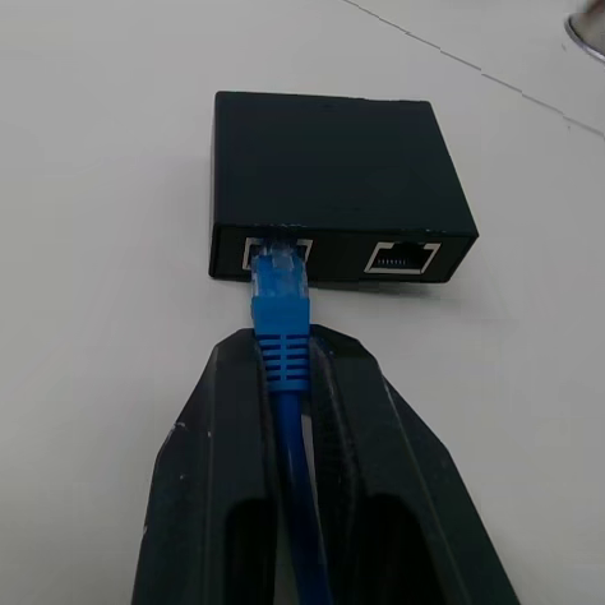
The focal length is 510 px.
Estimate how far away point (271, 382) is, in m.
0.091
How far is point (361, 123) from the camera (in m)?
0.123
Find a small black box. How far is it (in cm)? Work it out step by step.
Position in the image: (351, 178)
Opposite edges: (213, 184), (463, 197)
Size in the image = √((463 − 213)² + (197 − 184)²) = 250 px
True size ≈ 5.5 cm
Depth = focal length × true size ÷ size in the image = 510 × 5.5 ÷ 250 = 11.2 cm
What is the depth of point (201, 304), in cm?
11.6
